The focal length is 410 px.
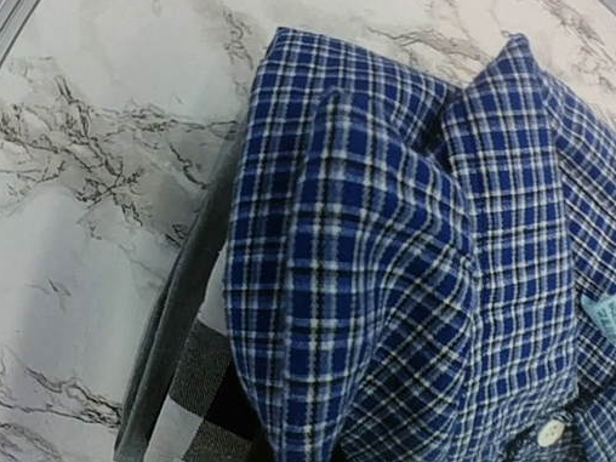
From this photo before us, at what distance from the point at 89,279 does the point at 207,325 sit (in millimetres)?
80

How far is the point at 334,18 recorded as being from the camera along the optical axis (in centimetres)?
23.2

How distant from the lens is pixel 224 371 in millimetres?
151

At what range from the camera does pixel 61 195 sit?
185 mm

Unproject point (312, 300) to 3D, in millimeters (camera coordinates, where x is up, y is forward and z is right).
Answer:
(-12, 70, 1)

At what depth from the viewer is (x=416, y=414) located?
89 mm

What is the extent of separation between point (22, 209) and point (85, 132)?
0.053m

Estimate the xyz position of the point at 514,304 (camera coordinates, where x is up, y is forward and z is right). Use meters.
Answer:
(-0.019, 0.097, 0.054)

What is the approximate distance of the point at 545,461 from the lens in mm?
123

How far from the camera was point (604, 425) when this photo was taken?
0.119m

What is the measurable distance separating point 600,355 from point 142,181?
0.731 feet

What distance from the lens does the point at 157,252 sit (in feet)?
0.646

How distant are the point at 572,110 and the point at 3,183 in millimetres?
256

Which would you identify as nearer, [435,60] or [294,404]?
[294,404]

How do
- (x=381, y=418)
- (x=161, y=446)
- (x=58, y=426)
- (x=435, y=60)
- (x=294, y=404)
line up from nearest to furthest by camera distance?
(x=294, y=404), (x=381, y=418), (x=161, y=446), (x=58, y=426), (x=435, y=60)

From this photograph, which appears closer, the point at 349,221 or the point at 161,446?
the point at 349,221

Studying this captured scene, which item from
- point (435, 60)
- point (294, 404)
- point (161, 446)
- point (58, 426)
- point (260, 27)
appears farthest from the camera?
point (435, 60)

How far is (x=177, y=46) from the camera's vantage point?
0.206 metres

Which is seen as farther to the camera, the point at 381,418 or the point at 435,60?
the point at 435,60

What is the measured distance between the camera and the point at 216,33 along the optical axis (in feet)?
0.696

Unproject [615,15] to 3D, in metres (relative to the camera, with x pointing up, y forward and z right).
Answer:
(0.242, 0.329, 0.351)

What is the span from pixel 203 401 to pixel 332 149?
0.399 feet

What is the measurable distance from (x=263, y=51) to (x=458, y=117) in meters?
0.159
